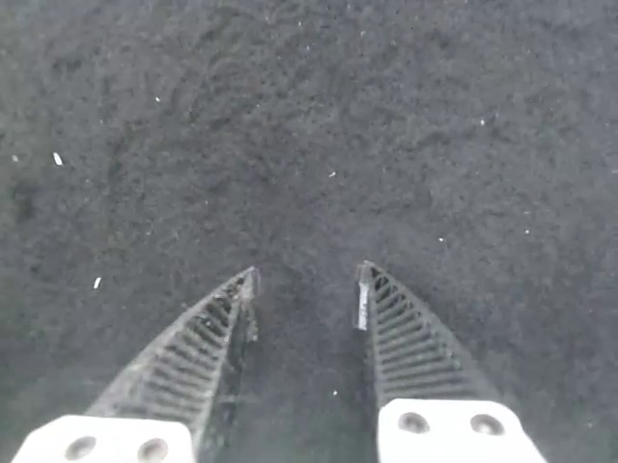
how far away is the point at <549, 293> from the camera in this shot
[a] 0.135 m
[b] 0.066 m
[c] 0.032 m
a
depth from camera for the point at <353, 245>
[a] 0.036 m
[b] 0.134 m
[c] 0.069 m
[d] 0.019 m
b
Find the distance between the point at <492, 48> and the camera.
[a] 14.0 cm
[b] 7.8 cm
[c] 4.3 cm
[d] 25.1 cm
a
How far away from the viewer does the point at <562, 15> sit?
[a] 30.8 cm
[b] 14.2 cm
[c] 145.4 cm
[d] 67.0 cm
b
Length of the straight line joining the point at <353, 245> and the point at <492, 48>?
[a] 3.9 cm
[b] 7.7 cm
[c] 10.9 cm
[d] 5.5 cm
b
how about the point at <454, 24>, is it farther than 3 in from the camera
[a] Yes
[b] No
a
